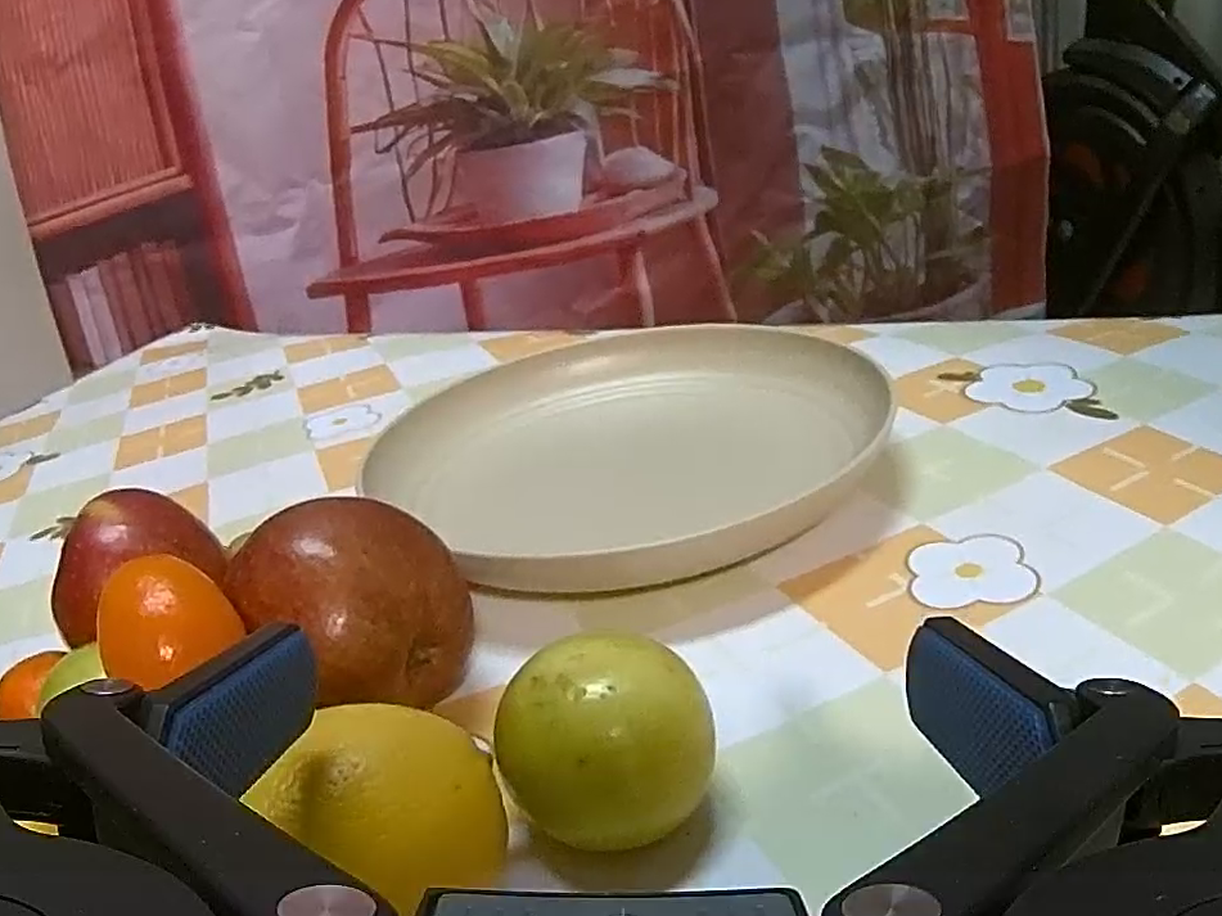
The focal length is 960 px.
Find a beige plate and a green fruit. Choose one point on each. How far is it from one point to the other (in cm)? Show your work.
Beige plate: pixel (658, 454), depth ≈ 36.8 cm
Green fruit: pixel (602, 738), depth ≈ 17.9 cm
Difference in the image plane ≈ 5.0 cm
Depth difference = 36.8 − 17.9 = 18.9 cm
Total distance = √(difference in the image plane² + depth difference²) = √(5.0² + 18.9²) = 19.6 cm
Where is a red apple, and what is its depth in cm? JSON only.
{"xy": [116, 528], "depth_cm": 25.4}
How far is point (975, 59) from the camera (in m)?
1.127
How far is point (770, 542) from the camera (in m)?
0.276
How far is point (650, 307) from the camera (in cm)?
109.8
